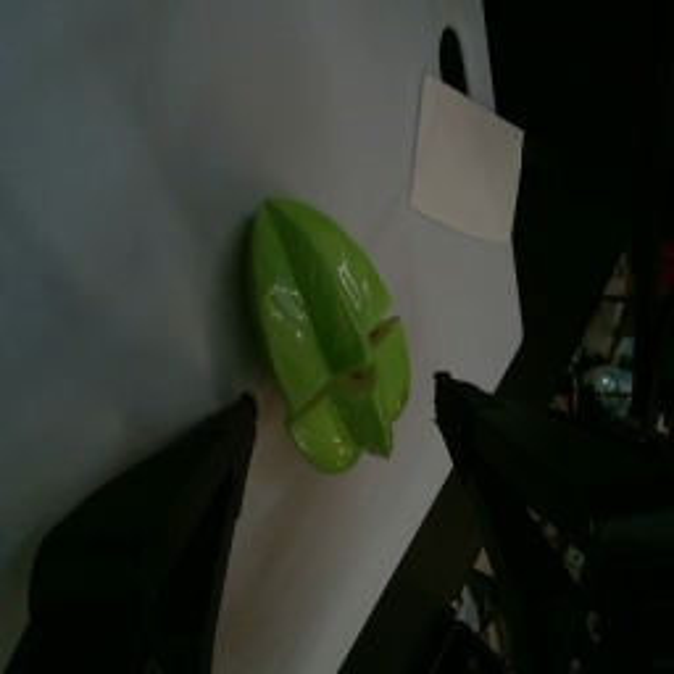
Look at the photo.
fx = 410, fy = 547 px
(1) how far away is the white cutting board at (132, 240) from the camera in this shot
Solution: About 10.9 centimetres.
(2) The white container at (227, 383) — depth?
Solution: Not in the image.
